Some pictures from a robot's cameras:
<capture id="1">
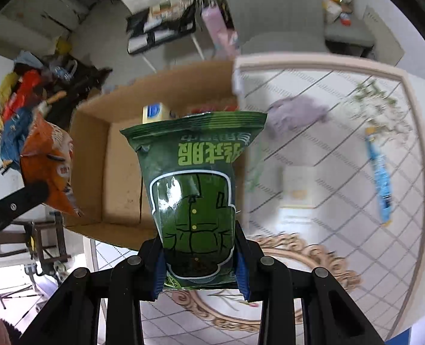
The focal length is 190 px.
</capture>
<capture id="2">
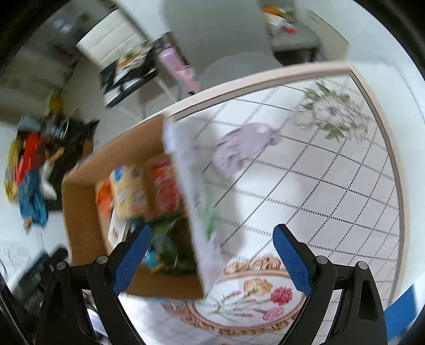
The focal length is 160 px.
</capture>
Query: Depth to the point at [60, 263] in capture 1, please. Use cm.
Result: 135.8
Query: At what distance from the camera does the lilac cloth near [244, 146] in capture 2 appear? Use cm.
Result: 24.8
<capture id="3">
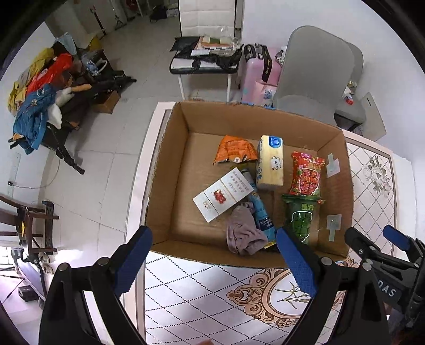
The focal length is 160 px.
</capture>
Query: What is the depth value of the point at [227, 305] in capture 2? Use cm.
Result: 26.6
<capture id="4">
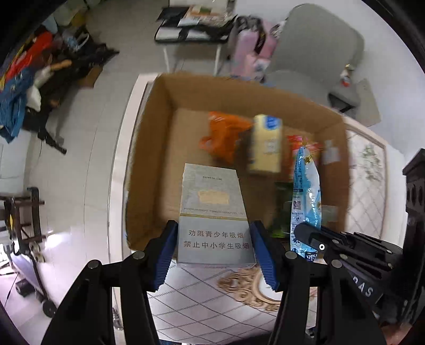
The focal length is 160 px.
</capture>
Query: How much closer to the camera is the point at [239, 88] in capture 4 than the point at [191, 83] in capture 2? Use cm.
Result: 62.9
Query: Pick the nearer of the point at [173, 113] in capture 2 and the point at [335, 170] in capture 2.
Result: point at [335, 170] in capture 2
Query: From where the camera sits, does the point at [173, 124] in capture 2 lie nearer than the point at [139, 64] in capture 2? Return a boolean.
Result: true
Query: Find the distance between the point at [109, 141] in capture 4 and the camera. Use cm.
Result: 101.2
